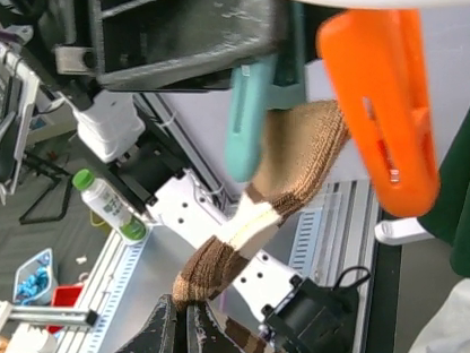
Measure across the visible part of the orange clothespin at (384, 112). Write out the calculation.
True size: about 1.9 cm
Endpoints: (345, 117), (428, 107)
Apparent size = sqrt((428 - 345)^2 + (117 - 107)^2) = 84 px
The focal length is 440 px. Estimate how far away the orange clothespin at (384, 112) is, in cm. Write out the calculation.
Depth = focal length * true size / apparent size = 440 * 1.9 / 84 = 10.0 cm
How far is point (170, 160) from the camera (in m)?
0.529
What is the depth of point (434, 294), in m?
0.562
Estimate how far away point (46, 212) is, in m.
3.092
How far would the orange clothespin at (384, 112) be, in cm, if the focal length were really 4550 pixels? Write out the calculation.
Depth = focal length * true size / apparent size = 4550 * 1.9 / 84 = 102.9 cm
